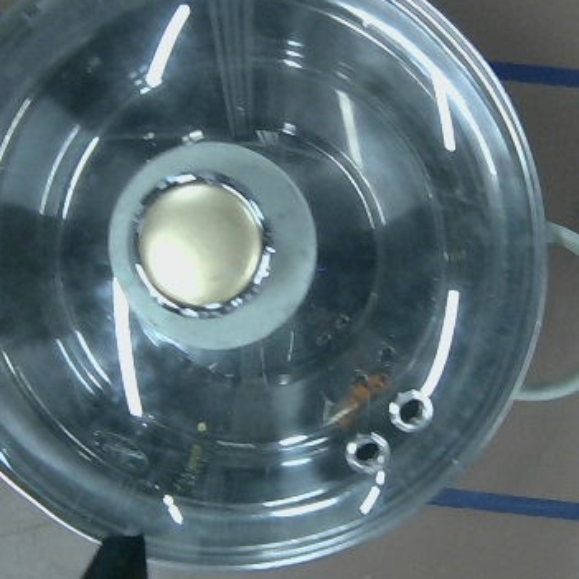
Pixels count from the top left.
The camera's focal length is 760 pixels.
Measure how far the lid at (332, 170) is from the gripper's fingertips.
21.5 cm
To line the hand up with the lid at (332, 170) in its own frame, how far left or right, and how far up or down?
left: 0.7 cm / up: 8.6 cm
